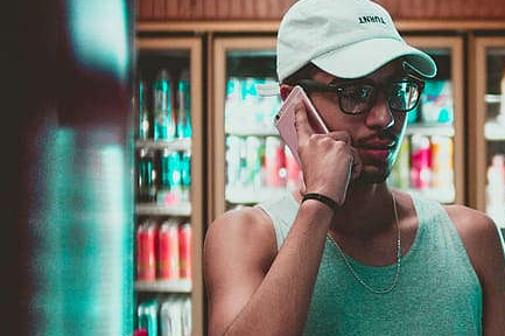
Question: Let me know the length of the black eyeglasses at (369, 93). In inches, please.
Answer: 5.1 inches

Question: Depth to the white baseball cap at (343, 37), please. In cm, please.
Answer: 197.4 centimeters

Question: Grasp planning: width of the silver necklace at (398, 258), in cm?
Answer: 10.6 centimeters

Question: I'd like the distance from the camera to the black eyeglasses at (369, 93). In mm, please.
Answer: 1992 millimeters

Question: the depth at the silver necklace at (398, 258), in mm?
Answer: 2028 millimeters

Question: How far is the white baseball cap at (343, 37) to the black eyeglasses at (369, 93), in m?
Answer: 0.066 meters

